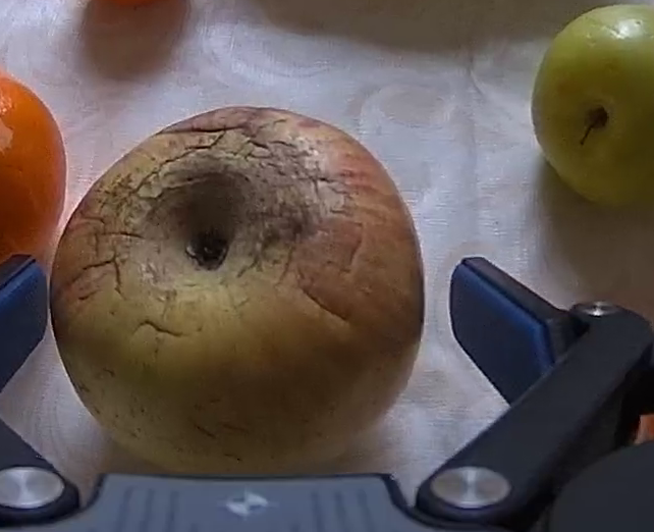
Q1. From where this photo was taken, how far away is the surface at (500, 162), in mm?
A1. 204

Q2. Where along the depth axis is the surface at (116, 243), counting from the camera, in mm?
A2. 128

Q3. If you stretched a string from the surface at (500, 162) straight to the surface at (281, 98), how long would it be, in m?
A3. 0.063

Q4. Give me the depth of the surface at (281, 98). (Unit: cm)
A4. 20.6

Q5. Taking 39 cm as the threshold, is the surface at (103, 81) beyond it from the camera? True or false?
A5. false

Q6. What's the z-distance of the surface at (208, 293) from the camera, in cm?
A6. 12.1

